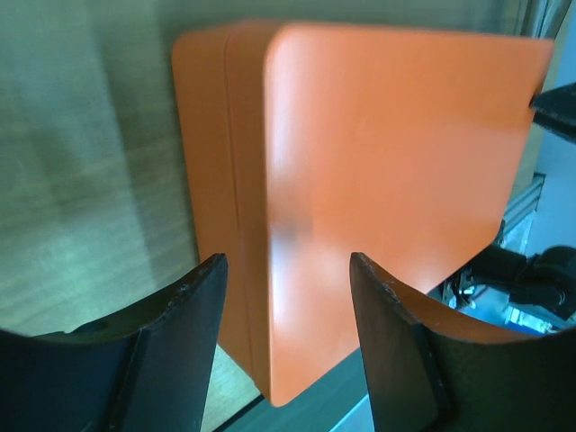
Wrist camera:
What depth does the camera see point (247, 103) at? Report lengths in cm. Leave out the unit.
13.3
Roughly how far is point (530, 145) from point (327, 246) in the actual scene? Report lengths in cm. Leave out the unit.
58.8
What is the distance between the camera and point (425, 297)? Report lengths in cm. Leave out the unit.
9.5
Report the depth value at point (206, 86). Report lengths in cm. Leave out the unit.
15.0
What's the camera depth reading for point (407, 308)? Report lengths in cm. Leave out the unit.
8.6
